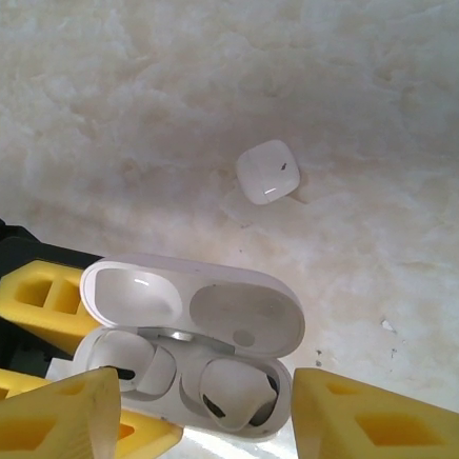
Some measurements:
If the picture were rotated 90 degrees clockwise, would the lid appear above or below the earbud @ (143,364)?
below
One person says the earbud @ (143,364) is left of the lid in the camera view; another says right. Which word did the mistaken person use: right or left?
right
